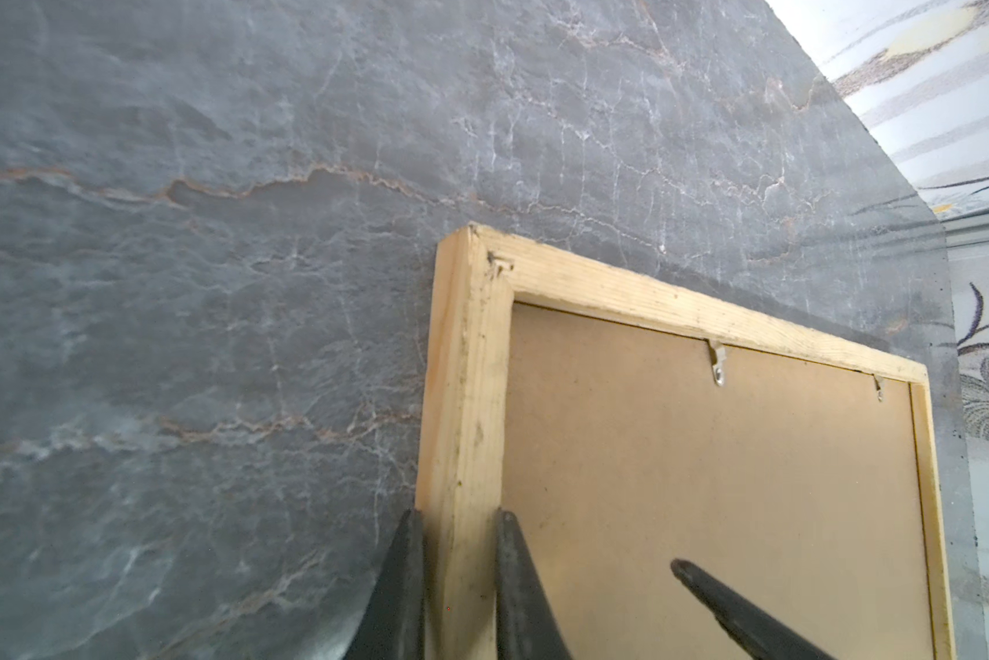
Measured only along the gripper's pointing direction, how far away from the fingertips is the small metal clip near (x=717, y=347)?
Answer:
roughly 8.8 cm
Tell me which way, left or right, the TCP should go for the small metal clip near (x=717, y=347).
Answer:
right
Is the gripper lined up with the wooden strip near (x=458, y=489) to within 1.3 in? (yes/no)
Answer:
yes
